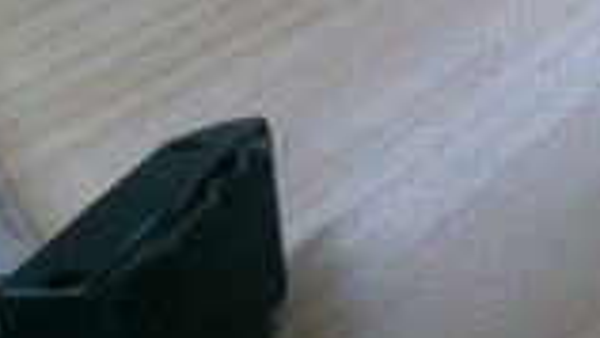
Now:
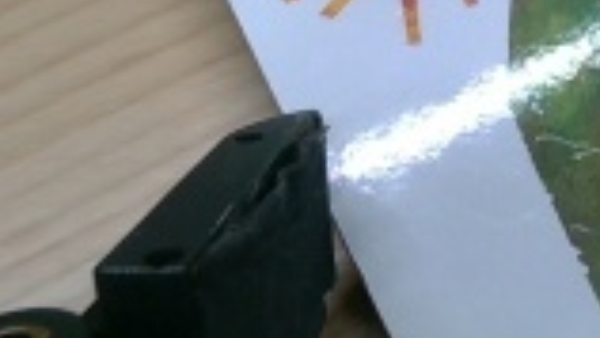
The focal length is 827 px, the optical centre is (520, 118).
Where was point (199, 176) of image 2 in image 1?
on the gripper
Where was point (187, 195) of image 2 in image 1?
on the gripper
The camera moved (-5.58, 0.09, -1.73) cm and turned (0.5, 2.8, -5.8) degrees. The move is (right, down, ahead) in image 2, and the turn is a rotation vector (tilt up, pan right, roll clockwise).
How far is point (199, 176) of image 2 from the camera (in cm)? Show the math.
Match in image 1: it moves with the camera, so can't triangulate
Estimated depth ≈ 7.6 cm
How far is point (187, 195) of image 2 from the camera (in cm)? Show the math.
Match in image 1: it moves with the camera, so can't triangulate
Estimated depth ≈ 7.3 cm
